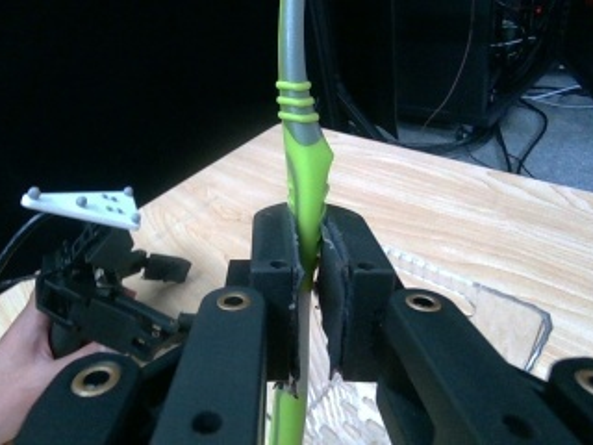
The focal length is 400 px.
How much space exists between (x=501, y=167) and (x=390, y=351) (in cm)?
158.2

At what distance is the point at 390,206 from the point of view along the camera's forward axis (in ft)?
1.35

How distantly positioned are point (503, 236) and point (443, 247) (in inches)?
1.88

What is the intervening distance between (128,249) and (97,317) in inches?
2.00

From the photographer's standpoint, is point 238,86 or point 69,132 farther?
point 238,86

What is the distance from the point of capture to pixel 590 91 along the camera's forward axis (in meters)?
1.54

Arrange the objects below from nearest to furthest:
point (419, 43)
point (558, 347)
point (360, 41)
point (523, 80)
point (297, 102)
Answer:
1. point (297, 102)
2. point (558, 347)
3. point (360, 41)
4. point (419, 43)
5. point (523, 80)

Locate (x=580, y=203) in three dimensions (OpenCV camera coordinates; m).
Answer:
(0.241, -0.017, 0.361)

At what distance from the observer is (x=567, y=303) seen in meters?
0.29

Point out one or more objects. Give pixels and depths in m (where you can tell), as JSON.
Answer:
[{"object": "clear plastic holder", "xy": [512, 316]}, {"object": "wooden counter", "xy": [521, 223], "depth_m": 0.355}, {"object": "green toothbrush", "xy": [304, 177], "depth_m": 0.093}]

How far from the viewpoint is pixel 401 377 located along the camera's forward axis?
0.07 meters

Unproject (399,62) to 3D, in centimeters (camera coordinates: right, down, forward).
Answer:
(39.4, -62.1, 159.1)

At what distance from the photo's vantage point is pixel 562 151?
148.4 cm

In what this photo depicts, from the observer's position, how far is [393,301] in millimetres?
73

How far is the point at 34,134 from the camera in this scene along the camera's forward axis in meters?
0.76

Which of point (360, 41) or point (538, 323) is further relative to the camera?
point (360, 41)

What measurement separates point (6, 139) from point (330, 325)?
0.87 meters

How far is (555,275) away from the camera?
12.08 inches
